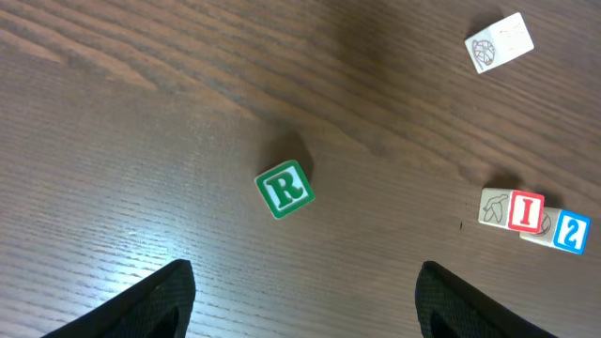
Tool tip moves 15cm along its heading. Still short of the block at (283, 183) afterwards? Answer yes or no.
no
Left or right: which way must the jaws travel to line up with the block at (283, 183)?
left
